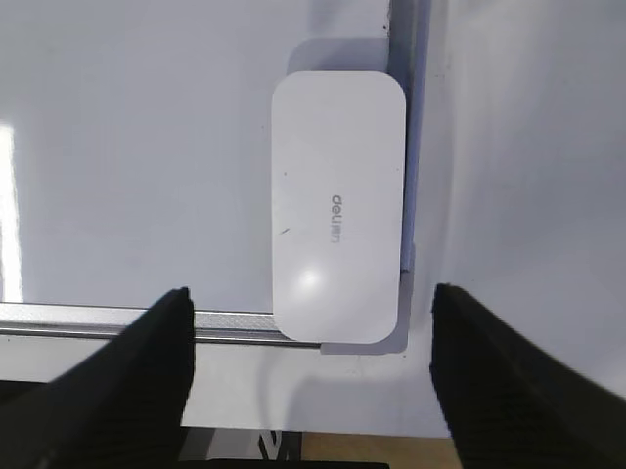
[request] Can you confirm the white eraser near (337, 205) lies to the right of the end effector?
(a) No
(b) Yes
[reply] b
